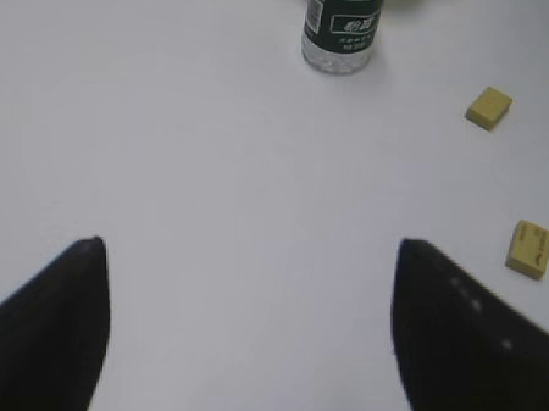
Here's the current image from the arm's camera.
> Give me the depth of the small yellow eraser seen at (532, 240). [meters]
About 0.386 m from the camera.
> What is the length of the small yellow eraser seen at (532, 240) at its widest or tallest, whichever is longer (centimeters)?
3.3 cm.
